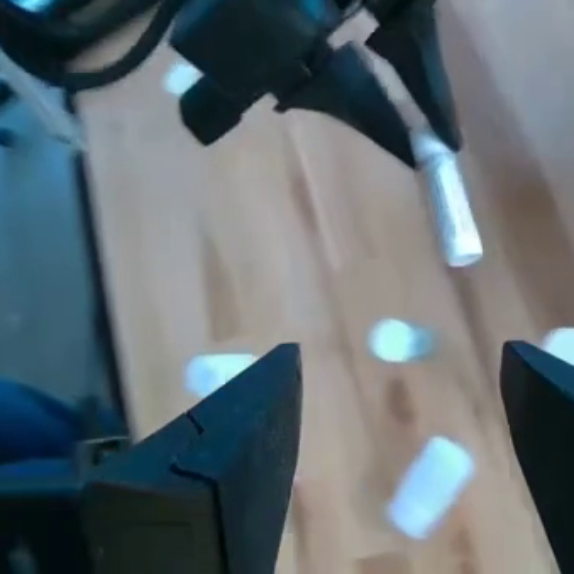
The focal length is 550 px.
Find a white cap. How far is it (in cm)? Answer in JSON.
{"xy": [439, 474], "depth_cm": 37.2}
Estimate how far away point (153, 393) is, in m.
0.49
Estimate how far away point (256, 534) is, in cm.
7.4
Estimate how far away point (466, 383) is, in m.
0.39
